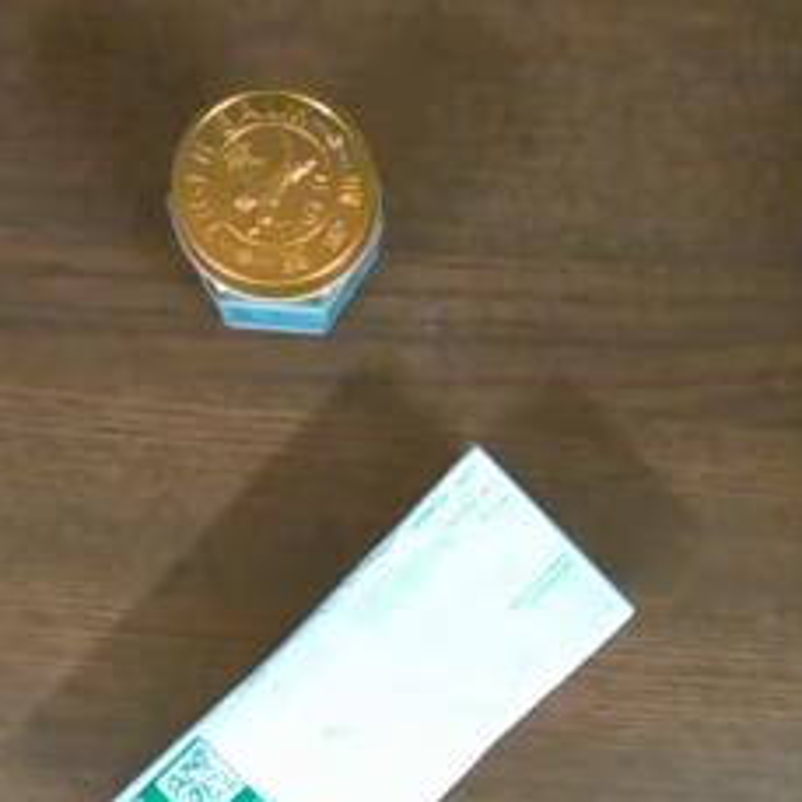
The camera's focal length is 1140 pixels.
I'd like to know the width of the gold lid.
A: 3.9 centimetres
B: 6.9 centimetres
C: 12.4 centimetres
A
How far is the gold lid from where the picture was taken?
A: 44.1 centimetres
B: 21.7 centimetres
B
